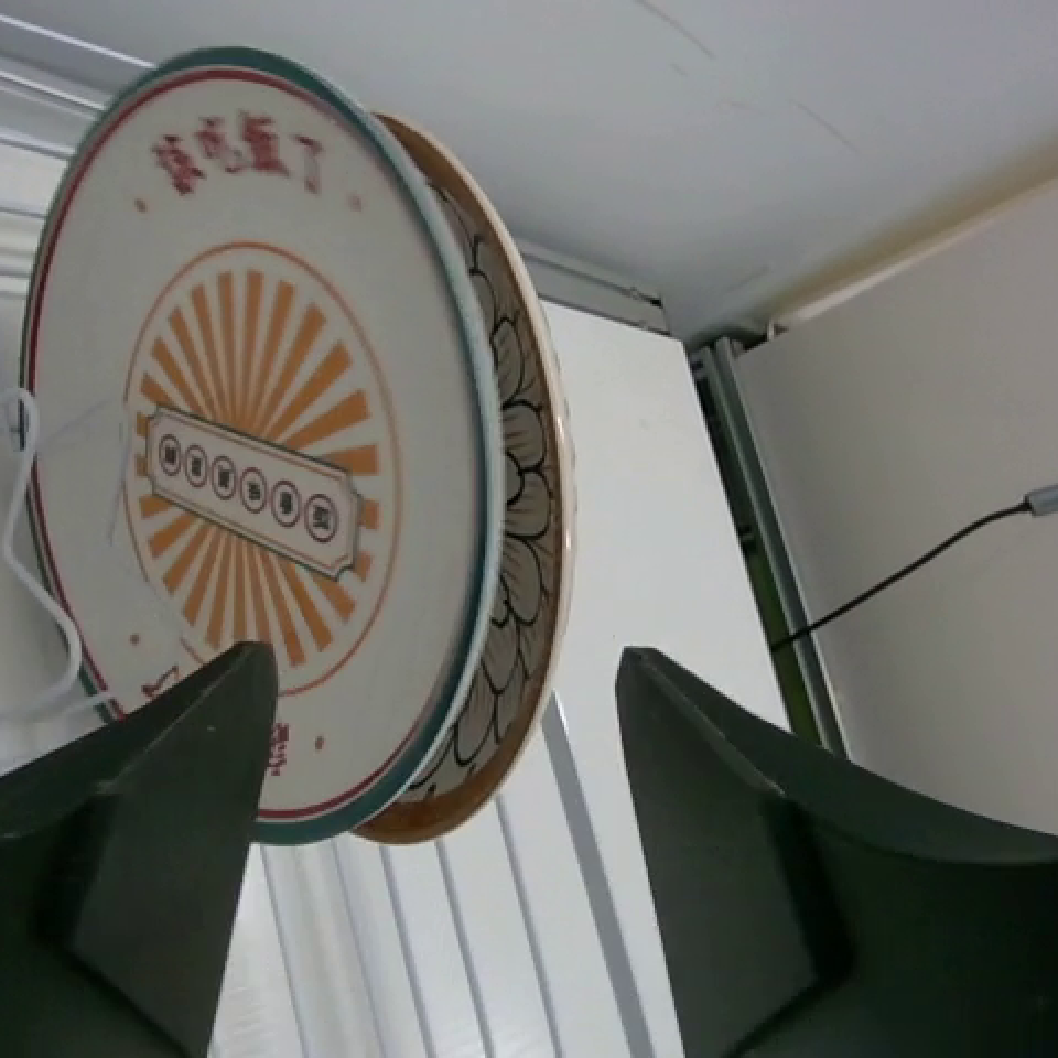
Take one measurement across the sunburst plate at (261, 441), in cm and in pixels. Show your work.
Actual size ≈ 19.8 cm
Opposite edges: (240, 50), (287, 842)
Apparent size = √((287 - 240)² + (842 - 50)²) = 793 px
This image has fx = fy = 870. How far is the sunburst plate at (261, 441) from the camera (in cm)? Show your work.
Depth = focal length × actual size / apparent size = 870 × 19.8 / 793 = 21.7 cm
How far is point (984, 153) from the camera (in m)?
0.660
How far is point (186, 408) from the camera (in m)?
0.251
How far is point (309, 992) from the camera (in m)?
0.321
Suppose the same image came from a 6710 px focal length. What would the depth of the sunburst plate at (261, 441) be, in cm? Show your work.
Depth = focal length × actual size / apparent size = 6710 × 19.8 / 793 = 167.5 cm
